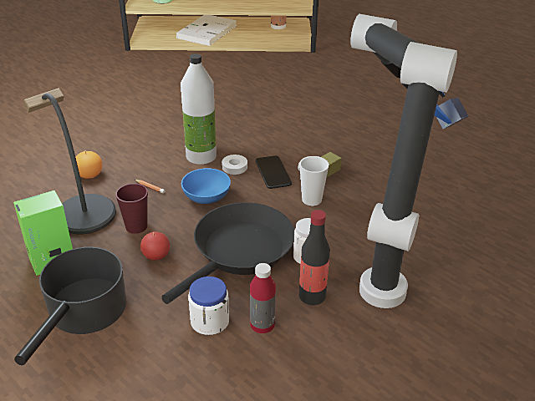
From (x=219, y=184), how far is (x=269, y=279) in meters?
0.522

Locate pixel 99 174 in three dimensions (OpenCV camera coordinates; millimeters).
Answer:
(-465, -73, 1844)

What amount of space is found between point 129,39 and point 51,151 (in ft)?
2.594

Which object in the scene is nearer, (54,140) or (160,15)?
(54,140)

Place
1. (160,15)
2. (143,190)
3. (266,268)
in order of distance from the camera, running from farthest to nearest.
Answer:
(160,15) → (143,190) → (266,268)

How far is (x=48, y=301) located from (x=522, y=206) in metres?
1.199

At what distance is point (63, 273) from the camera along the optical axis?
1469mm

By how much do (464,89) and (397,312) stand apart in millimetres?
1095

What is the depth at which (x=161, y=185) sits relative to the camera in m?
1.804

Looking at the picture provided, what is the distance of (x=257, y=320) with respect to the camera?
53.97 inches

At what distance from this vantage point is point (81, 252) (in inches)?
57.62

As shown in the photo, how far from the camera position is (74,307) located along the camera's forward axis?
52.55 inches

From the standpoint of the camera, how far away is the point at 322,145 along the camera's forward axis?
197.2 centimetres

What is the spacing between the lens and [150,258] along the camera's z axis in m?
1.544

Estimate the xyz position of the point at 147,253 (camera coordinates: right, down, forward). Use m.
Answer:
(-0.277, 0.122, 1.534)

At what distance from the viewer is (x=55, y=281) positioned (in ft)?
4.773

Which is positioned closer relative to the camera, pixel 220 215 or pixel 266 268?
pixel 266 268

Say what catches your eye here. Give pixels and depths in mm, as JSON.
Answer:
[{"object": "box", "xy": [452, 112], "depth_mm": 1695}, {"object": "bowl", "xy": [206, 185], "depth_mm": 1793}]
